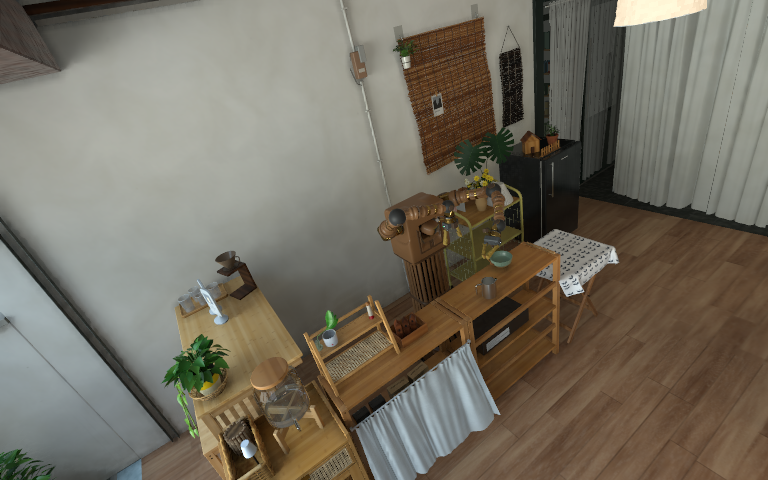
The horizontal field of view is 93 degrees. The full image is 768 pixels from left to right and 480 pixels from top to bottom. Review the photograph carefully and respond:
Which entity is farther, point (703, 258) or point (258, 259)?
point (703, 258)

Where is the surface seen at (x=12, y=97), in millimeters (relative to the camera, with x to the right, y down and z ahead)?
(-1804, -692, 1759)

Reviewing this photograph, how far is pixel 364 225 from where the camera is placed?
3109 millimetres

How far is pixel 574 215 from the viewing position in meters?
3.767

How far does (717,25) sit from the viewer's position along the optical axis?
113.70 inches

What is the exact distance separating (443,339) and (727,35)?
11.303 feet

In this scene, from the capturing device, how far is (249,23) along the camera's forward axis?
2.202 meters

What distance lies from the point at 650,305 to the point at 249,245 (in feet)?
10.171

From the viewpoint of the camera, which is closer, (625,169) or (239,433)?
(239,433)

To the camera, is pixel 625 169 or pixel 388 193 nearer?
pixel 388 193

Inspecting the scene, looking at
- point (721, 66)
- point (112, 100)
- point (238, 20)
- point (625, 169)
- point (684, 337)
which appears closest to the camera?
point (112, 100)

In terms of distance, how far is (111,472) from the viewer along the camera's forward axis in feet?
8.430

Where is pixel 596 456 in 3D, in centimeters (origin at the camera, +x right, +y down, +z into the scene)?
(118.2, 120.4, 201.6)

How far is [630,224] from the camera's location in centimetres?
380.6

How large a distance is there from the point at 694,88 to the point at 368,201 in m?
3.012

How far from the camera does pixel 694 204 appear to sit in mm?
3556

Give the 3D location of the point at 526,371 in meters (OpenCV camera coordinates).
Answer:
(0.971, 0.896, 2.469)

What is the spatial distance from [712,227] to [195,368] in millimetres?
4451

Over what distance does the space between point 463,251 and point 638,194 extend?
232.2cm

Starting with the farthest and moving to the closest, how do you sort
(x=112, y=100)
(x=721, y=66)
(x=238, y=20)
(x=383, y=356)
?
(x=721, y=66) > (x=238, y=20) > (x=112, y=100) > (x=383, y=356)

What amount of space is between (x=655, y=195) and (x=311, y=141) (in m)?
3.582

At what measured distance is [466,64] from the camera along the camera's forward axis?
316.0 cm

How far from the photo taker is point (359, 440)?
1.737 meters
